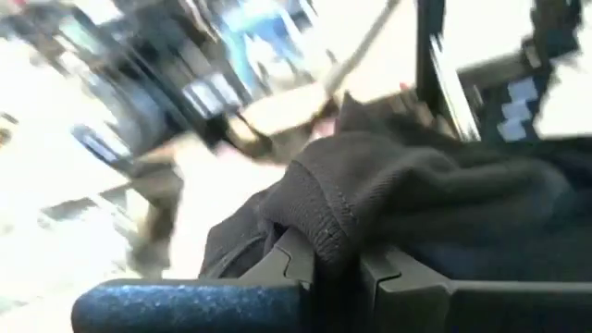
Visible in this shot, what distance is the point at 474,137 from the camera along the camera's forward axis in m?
0.49

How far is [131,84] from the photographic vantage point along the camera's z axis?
0.30 m

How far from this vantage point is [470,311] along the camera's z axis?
35 mm

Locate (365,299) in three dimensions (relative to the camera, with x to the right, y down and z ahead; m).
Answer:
(0.015, 0.029, 0.067)

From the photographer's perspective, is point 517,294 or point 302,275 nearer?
point 517,294

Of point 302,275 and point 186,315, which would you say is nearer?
point 186,315

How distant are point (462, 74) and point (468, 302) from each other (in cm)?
60.6

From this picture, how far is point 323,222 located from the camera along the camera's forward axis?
0.258ft

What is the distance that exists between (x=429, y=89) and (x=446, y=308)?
59.2 centimetres

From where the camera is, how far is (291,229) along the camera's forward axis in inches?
3.37

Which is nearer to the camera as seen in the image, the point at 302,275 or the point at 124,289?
the point at 124,289

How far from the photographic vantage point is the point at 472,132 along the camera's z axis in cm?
49.2

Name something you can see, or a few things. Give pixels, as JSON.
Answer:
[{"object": "black garment", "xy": [370, 198]}]

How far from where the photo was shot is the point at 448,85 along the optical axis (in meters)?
0.50

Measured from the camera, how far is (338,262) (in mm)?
73

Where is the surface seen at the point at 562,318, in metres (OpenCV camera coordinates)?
(0.031, 0.017, 0.035)
